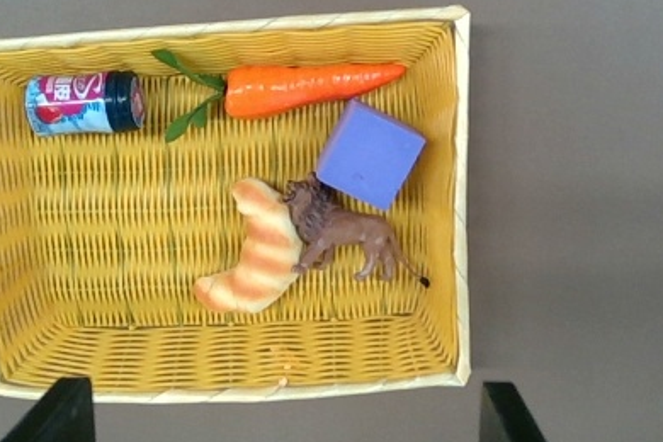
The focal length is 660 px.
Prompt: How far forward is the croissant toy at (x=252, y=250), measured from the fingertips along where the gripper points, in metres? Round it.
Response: about 0.36 metres

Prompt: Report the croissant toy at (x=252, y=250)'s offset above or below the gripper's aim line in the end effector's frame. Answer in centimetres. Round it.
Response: down 6 centimetres

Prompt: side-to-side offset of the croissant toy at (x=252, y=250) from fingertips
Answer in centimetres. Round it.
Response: left 5 centimetres

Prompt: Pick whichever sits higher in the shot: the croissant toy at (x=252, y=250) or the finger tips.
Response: the croissant toy at (x=252, y=250)

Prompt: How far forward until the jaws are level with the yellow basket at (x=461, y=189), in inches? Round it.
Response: about 13 inches

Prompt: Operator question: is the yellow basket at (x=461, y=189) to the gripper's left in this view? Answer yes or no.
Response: no

